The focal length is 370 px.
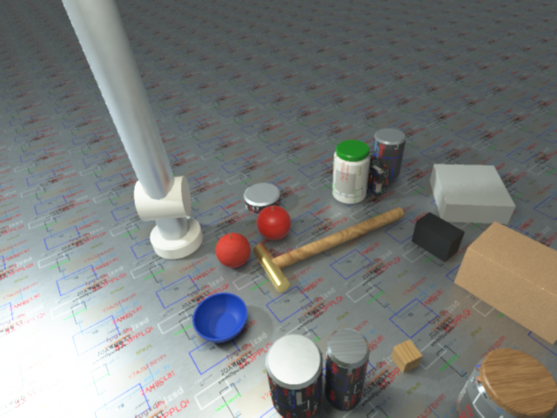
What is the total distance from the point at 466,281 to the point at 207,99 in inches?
42.14

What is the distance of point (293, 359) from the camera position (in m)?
0.471

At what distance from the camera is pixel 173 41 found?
1968 millimetres

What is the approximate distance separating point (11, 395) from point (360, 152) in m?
0.747

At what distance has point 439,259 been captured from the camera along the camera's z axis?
0.723 m

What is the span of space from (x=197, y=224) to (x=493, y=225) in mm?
572

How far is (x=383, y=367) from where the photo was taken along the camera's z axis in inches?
22.30

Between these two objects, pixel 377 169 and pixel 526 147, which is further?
pixel 526 147

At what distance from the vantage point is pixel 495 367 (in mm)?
439

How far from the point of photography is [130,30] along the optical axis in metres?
2.189

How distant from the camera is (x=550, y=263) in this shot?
1.907 ft

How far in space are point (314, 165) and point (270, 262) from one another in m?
0.382

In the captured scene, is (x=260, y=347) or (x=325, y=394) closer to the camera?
(x=325, y=394)

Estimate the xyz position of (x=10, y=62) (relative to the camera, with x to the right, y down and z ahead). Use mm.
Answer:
(-1357, -741, 1866)

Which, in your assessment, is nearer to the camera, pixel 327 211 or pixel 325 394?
pixel 325 394

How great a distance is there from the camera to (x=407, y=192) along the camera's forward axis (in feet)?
2.898

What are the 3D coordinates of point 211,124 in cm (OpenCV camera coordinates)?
(-22.1, -27.6, 121.2)
